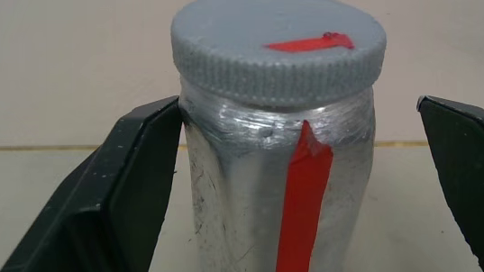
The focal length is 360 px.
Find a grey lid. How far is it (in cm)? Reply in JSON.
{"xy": [220, 32], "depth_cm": 7.8}
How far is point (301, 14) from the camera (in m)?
0.083
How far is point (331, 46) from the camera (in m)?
0.074
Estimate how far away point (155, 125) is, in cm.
7.3
